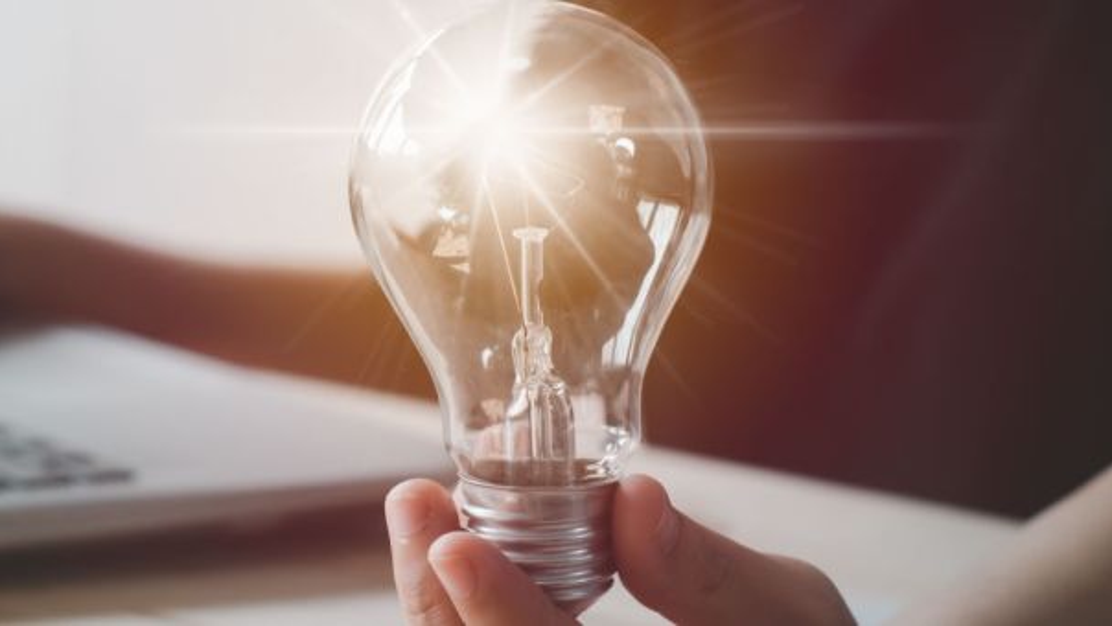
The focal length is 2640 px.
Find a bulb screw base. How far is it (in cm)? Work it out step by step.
Position in the image: (549, 534)
Endpoints: (455, 486), (612, 569)
Size in pixels = sqrt((612 - 455)**2 + (569 - 486)**2) = 178 px
Real size ~ 2.9 cm
Distance = focal length * real size / size in pixels = 2640 * 2.9 / 178 = 43.0 cm
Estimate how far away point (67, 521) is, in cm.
58.4
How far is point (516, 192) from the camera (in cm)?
46.8
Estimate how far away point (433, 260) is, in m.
0.471
